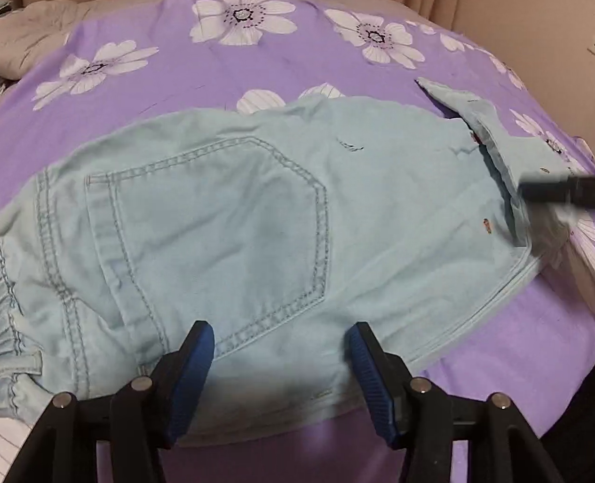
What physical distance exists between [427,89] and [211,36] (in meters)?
0.405

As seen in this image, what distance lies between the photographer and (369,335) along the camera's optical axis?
10.1cm

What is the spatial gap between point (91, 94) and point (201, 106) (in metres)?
0.191

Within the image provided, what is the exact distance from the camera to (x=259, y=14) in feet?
1.524

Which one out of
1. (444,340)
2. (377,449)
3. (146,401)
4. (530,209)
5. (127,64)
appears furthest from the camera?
(127,64)

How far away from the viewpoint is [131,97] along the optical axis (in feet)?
0.860

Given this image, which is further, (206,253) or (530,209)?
(530,209)

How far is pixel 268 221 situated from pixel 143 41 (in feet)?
1.902

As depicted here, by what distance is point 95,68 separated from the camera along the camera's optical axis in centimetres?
34.7

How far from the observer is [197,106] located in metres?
0.247

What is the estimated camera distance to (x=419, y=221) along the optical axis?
0.506 feet

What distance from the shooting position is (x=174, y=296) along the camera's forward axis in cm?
11.1

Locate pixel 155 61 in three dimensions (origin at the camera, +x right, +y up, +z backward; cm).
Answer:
(-22.1, 29.2, -35.5)

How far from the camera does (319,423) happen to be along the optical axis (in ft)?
0.317

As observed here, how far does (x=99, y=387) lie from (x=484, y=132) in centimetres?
35.2

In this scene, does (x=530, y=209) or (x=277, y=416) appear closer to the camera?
(x=277, y=416)

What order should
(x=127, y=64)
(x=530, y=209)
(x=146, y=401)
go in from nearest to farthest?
(x=146, y=401) → (x=530, y=209) → (x=127, y=64)

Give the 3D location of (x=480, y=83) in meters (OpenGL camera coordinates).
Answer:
(0.441, 0.383, -0.513)

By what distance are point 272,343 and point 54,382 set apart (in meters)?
0.101

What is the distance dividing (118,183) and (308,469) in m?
0.155

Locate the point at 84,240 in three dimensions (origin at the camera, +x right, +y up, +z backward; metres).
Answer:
(-0.100, 0.002, -0.109)

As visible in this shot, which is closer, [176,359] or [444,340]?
[176,359]

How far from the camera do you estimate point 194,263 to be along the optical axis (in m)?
0.119
